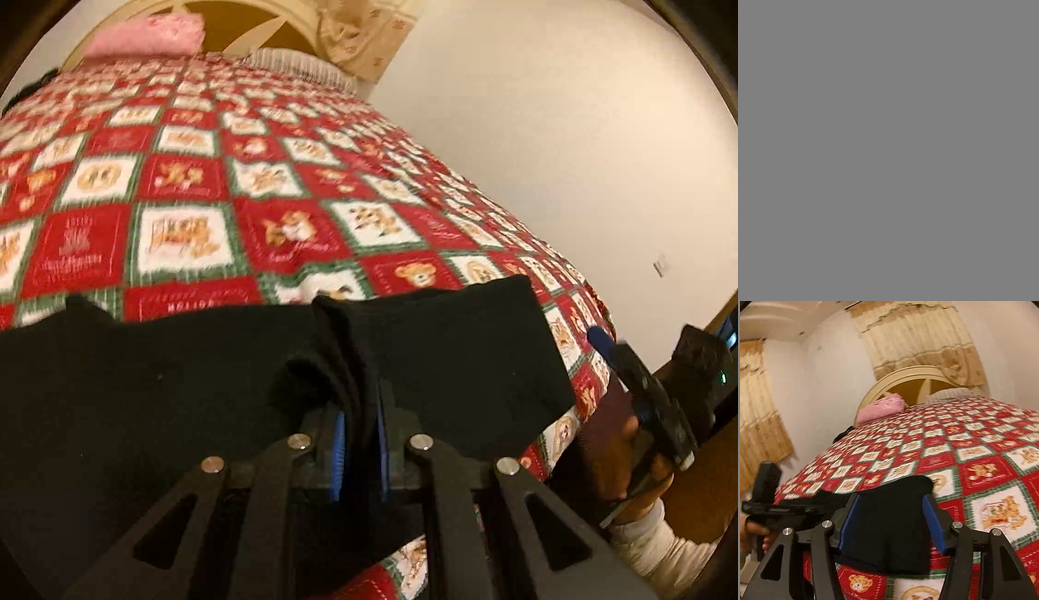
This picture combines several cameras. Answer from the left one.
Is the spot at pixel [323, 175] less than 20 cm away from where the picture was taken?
No.
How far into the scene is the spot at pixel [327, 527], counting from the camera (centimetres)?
8.5 cm.
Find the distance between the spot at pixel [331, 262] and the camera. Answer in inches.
About 8.7 in from the camera.
